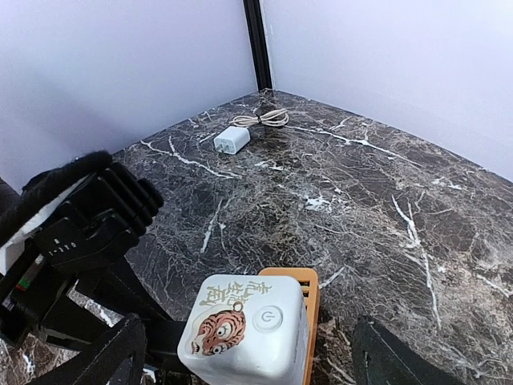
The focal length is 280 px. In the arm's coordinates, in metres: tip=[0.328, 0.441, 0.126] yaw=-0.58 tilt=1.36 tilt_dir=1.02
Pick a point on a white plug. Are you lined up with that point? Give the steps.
White plug: at (234, 138)
Spot straight below the gripper: (257, 352)
Error right in the picture ≈ -0.036 m
Error up in the picture ≈ 0.343 m
Picture right, in the arm's axes = (cos(yaw), sin(yaw)) = (cos(-0.58), sin(-0.58)) = (0.836, -0.548)
Picture up, in the arm's axes = (-sin(yaw), cos(yaw)) = (0.548, 0.836)
Move = error right · picture right + error up · picture up = -0.036 · (0.836, -0.548) + 0.343 · (0.548, 0.836) = (0.158, 0.306) m
New position = tip + move = (0.328, 0.441) + (0.158, 0.306) = (0.486, 0.747) m
Distance to move = √(0.158² + 0.306²) = 0.344 m
Lined up (within 0.02 m)? 0.344 ≥ 0.02, so no
